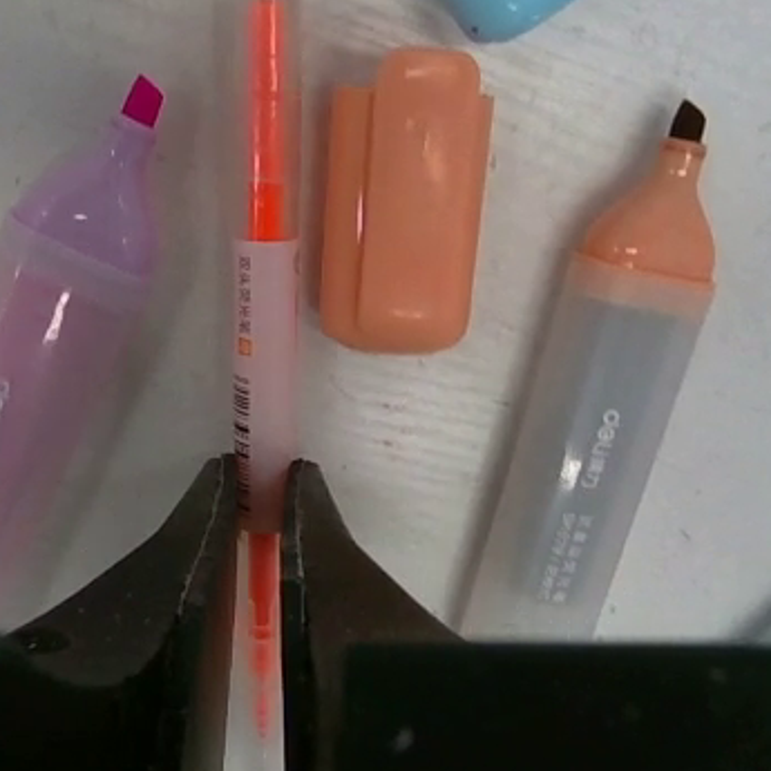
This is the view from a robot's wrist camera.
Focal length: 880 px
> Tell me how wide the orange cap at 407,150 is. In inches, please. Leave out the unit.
0.9
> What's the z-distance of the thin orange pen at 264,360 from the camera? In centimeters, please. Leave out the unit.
13.5
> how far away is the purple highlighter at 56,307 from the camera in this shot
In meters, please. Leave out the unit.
0.132
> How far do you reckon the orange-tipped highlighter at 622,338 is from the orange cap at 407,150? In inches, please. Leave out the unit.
1.8
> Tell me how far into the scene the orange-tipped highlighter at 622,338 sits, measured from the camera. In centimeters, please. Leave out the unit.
13.8
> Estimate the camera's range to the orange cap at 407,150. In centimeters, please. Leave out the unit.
12.2
